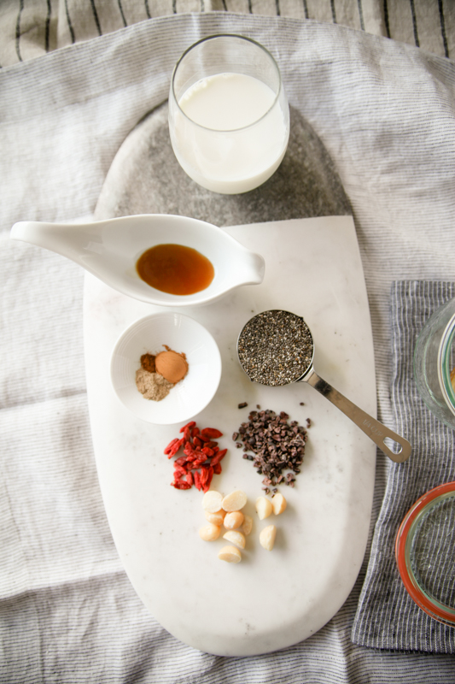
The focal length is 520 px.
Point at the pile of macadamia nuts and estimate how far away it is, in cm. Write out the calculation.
Position in the image: (237, 521)
Edges: (201, 527), (282, 512)
Size in the image = √((282 − 201)² + (527 − 512)²) = 82 px
True size ≈ 6.2 cm
Distance from the camera = focal length × true size / size in the image = 520 × 6.2 / 82 = 39.3 cm
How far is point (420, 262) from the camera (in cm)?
44.7
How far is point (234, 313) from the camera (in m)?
0.419
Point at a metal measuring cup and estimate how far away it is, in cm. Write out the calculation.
Position in the image: (294, 361)
Edges: (246, 323), (408, 456)
Size in the image = √((408 − 246)² + (456 − 323)²) = 210 px
True size ≈ 16.2 cm
Distance from the camera = focal length × true size / size in the image = 520 × 16.2 / 210 = 40.1 cm
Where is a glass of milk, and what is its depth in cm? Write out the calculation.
Position in the image: (229, 113)
Edges: (222, 34), (234, 193)
Size in the image = √((234 − 222)² + (193 − 34)²) = 159 px
True size ≈ 11.4 cm
Distance from the camera = focal length × true size / size in the image = 520 × 11.4 / 159 = 37.3 cm
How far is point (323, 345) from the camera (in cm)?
41.4
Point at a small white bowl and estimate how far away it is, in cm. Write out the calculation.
Position in the image: (154, 344)
Edges: (149, 315), (185, 420)
Size in the image = √((185 − 149)² + (420 − 315)²) = 111 px
True size ≈ 8.5 cm
Distance from the camera = focal length × true size / size in the image = 520 × 8.5 / 111 = 39.8 cm
